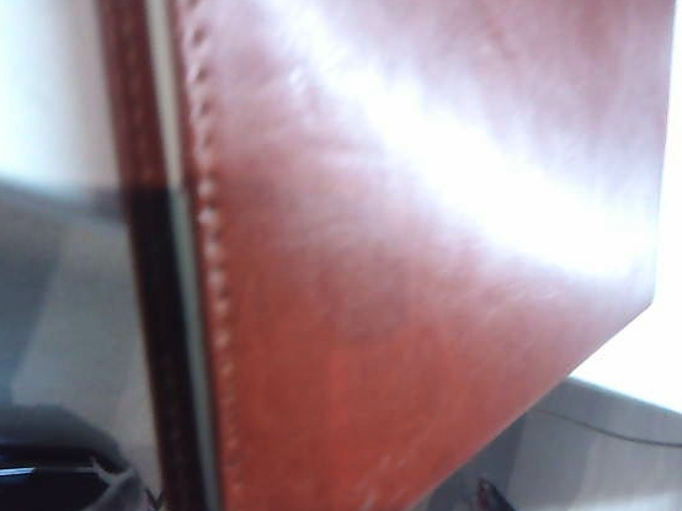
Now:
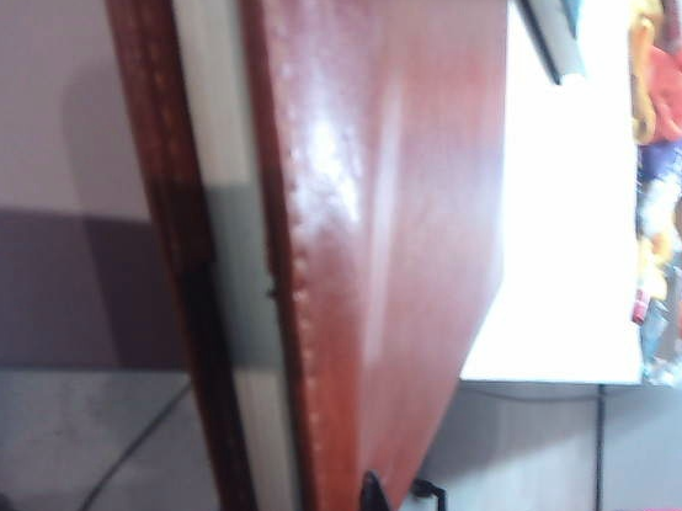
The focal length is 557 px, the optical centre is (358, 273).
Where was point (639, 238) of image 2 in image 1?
out of view
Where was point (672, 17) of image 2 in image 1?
out of view
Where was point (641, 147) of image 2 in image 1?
out of view
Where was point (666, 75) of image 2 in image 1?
out of view
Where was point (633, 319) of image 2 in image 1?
out of view
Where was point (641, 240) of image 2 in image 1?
out of view
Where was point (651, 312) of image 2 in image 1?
out of view
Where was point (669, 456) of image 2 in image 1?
out of view
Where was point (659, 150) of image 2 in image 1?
out of view
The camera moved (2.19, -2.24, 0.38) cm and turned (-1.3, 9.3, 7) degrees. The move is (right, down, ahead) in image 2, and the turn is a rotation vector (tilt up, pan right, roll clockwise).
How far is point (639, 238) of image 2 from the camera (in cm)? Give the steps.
In image 1: out of view, so can't triangulate
Depth ≈ 91.0 cm
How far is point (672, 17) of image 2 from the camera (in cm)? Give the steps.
In image 1: out of view, so can't triangulate
Depth ≈ 81.7 cm
